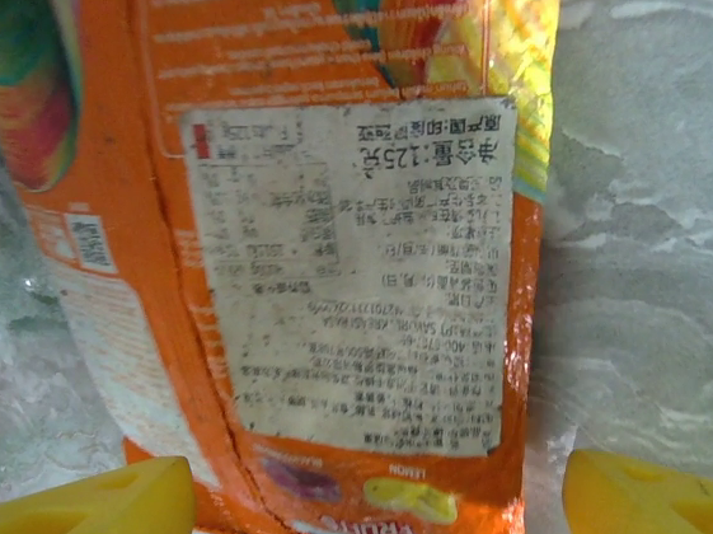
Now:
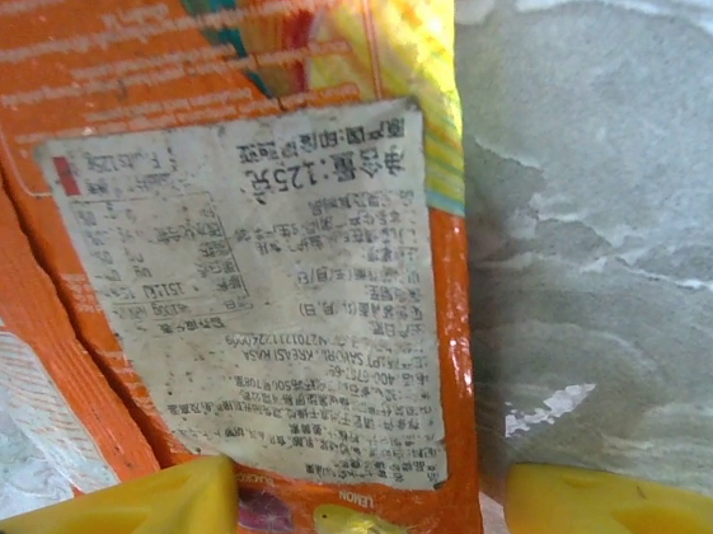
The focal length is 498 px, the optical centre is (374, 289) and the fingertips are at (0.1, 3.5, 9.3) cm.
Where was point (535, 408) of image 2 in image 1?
[597, 382]
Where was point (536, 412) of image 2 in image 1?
[598, 385]
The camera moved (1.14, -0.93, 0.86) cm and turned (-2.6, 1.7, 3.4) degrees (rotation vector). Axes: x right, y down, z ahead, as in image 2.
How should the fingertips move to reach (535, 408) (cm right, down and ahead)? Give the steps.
Same point in image 1: (597, 382)
Lens distortion: small
With the camera's turn undone = (597, 382) rotated by (2.6, -1.7, -3.4) degrees = (582, 345)
Parallax in y = 345 - 408 = -63 px
Pixels from centre = 345 - 289 = 56 px
Depth = (focal length * move down - pixels from centre * move ahead) / parallax = (498 * (-0.93) - 56 * 0.86) / (-63) = (-463.14 - 48.16) / (-63) = -511.3 / (-63) = 8.1 cm
Right of the camera = (x - centre x) * depth / focal length = (535 - 374) * 8.1 / 498 = 2.6 cm
Down from the camera = (y - centre y) * depth / focal length = (408 - 289) * 8.1 / 498 = 1.9 cm
Offset = (right, down, depth) - fingertips = (2.6, 1.9, 8.1) - (0.1, 3.5, 9.3) = (2.5, -1.6, -1.2) cm
If I closed now, would that point be between the fingertips? no
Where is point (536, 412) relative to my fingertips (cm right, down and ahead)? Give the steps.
Same point in image 1: (598, 385)
Lens distortion: small
With the camera's turn undone = (598, 385) rotated by (2.6, -1.7, -3.4) degrees = (583, 348)
Parallax in y = 348 - 412 = -64 px
Pixels from centre = 348 - 289 = 59 px
Depth = (focal length * move down - pixels from centre * move ahead) / parallax = (498 * (-0.93) - 59 * 0.86) / (-64) = (-463.14 - 50.74) / (-64) = -513.88 / (-64) = 8.0 cm
Right of the camera = (x - centre x) * depth / focal length = (536 - 374) * 8.0 / 498 = 2.6 cm
Down from the camera = (y - centre y) * depth / focal length = (412 - 289) * 8.0 / 498 = 2.0 cm
Offset = (right, down, depth) - fingertips = (2.6, 2.0, 8.0) - (0.1, 3.5, 9.3) = (2.5, -1.5, -1.3) cm
If I closed now, would that point be between the fingertips? no
